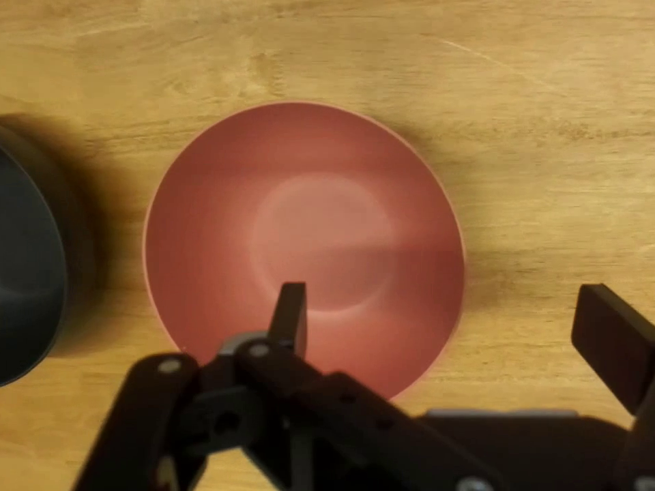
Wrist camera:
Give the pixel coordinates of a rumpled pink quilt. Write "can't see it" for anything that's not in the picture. can't see it
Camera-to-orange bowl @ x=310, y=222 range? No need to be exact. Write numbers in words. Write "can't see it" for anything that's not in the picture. Thirty-two centimetres
